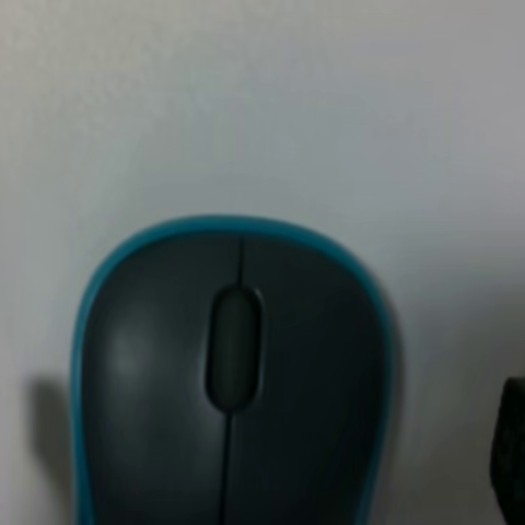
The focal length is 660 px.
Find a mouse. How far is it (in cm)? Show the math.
Position in the image: (236, 339)
Edges: (72, 371), (391, 371)
Size in the image = 391 - 72 = 319 px
Physical size: about 5.8 cm
Depth = focal length * physical size / size in the image = 660 * 5.8 / 319 = 12.0 cm
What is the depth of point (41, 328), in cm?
13.3
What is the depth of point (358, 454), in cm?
11.7
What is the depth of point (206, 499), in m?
0.114
